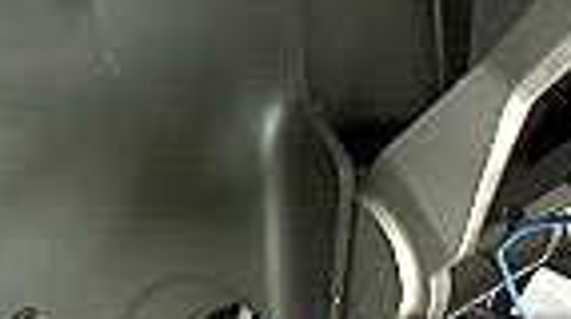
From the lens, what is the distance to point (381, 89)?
327 mm

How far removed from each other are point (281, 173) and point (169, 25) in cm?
10.6

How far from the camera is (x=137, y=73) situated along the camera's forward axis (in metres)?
0.188

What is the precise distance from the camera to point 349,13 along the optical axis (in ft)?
0.991

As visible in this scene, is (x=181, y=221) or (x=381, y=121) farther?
(x=381, y=121)

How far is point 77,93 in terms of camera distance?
0.176m

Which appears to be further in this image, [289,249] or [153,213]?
[289,249]

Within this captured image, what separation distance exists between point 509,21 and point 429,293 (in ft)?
1.006

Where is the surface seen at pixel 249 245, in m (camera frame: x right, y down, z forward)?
(-0.024, 0.057, 0.234)

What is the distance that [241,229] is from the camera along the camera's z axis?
0.230m

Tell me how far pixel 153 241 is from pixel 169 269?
0.82 inches

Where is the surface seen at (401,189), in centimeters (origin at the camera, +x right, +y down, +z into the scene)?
(6.9, 1.8, 21.3)

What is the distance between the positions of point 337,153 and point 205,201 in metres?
0.085

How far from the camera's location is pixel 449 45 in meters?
0.351

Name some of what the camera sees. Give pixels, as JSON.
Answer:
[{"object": "blue cable", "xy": [541, 225]}]

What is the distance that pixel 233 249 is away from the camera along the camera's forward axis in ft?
0.752

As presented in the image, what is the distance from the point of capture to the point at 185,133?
204mm

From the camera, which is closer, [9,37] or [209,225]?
[9,37]
